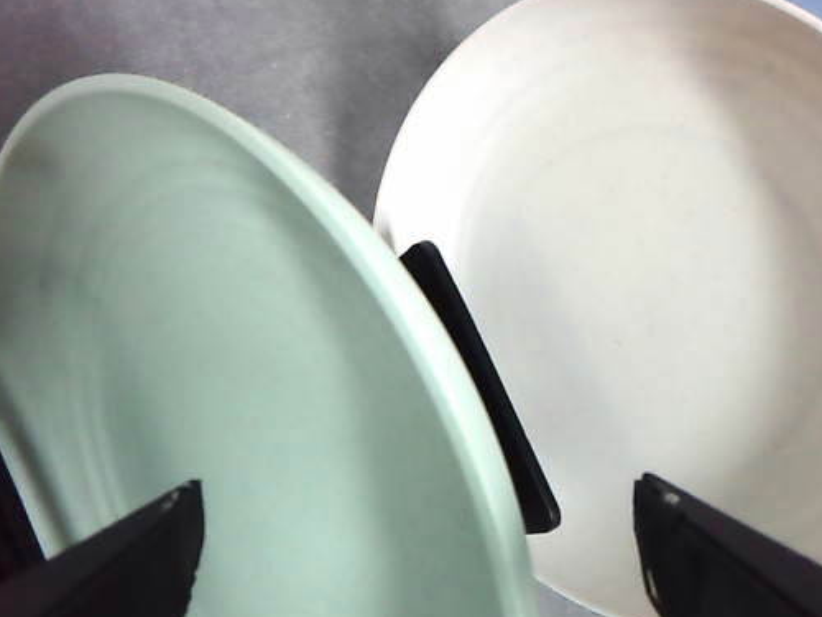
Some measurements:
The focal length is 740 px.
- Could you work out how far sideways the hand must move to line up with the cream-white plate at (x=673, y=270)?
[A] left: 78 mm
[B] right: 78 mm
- B
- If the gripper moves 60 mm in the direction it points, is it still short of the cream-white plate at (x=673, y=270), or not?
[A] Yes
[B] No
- A
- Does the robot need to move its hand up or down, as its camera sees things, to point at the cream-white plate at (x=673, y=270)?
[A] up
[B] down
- A
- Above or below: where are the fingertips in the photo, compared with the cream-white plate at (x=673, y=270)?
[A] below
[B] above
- A
